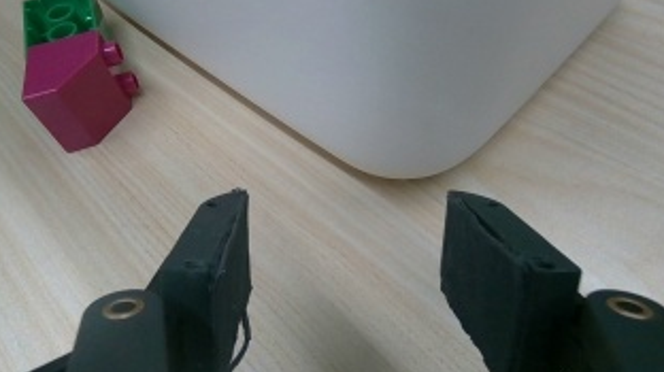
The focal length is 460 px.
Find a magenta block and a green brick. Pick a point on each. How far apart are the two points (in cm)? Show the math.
Magenta block: pixel (77, 96), depth ≈ 17.6 cm
Green brick: pixel (62, 13), depth ≈ 21.5 cm
Offset in the image plane ≈ 5.4 cm
Depth offset = 21.5 - 17.6 = 3.9 cm
Straight-line distance = √(offset in the image plane² + depth offset²) = √(5.4² + 3.9²) = 6.7 cm
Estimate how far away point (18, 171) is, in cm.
19.0
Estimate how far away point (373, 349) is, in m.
0.135
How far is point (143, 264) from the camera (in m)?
0.159
